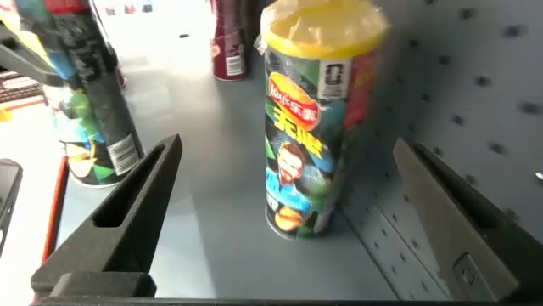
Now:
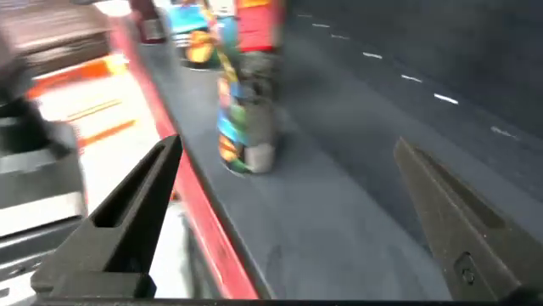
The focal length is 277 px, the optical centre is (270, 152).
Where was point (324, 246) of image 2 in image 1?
out of view
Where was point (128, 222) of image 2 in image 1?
on the gripper
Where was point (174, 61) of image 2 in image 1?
hidden
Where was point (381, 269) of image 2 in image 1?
out of view
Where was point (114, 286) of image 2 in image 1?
on the gripper
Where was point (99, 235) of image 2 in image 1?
on the gripper
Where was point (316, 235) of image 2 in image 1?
out of view
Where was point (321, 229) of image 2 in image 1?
out of view
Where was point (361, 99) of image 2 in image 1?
hidden
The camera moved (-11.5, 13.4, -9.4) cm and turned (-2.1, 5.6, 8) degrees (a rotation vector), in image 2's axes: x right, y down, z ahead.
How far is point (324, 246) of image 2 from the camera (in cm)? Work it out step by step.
Match in image 1: out of view, so can't triangulate
Estimated depth ≈ 26.2 cm
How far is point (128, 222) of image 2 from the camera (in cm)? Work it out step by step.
Match in image 1: it moves with the camera, so can't triangulate
Estimated depth ≈ 7.6 cm
